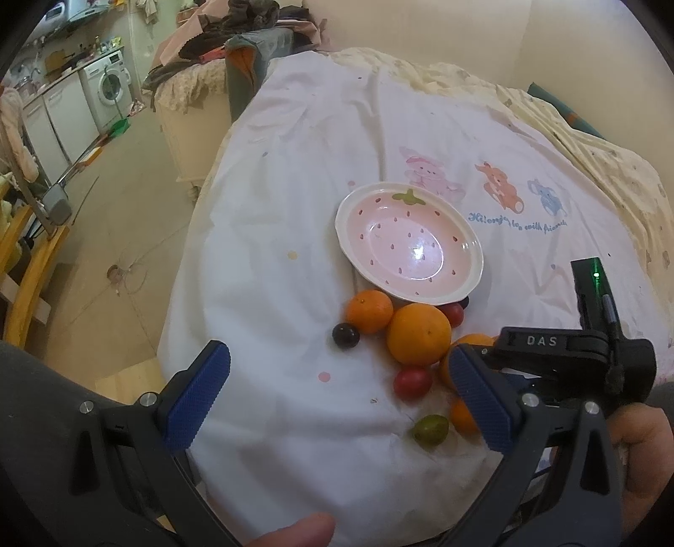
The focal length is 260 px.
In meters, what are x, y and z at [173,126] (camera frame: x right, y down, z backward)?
(-0.561, -0.490, -0.649)

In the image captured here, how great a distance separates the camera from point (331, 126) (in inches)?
17.83

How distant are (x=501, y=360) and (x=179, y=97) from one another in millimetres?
901

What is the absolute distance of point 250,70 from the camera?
0.381 meters

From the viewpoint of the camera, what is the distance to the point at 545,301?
0.298 m

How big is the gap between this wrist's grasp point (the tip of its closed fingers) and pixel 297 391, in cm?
9.5

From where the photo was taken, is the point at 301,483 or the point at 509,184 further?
the point at 509,184

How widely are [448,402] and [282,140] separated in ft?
1.396

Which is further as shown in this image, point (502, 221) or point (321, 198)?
point (502, 221)

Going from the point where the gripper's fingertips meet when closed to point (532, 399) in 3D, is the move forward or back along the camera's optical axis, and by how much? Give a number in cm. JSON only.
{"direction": "back", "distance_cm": 7.3}

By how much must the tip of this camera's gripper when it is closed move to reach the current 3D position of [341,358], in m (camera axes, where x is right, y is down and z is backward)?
(0.002, 0.045, -0.095)

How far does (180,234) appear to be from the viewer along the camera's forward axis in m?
0.882

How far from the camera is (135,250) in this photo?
821mm

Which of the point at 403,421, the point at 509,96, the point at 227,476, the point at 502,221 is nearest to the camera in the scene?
the point at 227,476

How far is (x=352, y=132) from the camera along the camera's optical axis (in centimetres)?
45.1

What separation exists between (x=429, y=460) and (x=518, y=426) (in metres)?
0.169

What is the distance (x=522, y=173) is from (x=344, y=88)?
50.9 centimetres

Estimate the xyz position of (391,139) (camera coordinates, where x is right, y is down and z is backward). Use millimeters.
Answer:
(104, -261, -463)

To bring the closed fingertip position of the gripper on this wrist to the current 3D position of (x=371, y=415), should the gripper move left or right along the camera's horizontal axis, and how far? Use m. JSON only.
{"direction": "right", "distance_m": 0.027}

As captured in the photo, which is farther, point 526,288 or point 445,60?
point 445,60

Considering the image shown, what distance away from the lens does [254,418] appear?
17.0 cm

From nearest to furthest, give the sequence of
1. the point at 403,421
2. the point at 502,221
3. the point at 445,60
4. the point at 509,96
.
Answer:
the point at 403,421, the point at 502,221, the point at 509,96, the point at 445,60

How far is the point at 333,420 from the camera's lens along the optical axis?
18.3cm

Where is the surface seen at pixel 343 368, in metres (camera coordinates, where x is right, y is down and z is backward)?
(0.004, 0.087, -0.218)

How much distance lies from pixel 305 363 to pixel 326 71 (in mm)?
759

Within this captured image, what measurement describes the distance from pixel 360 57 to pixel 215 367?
104.6 cm

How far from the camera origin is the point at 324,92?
55.0cm
